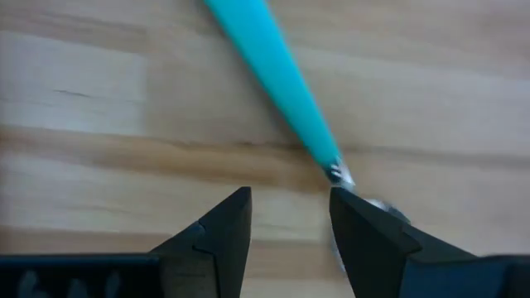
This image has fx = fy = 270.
how much do i slide the jaws over and up or down so they're lined up on the teal handle at (273, 82)
Use millimeters.
=> Left 8 mm; up 45 mm.
How far does the TCP still need to travel forward to reach the level of the teal handle at (273, 82) (millimeters)?
=> Roughly 10 mm.
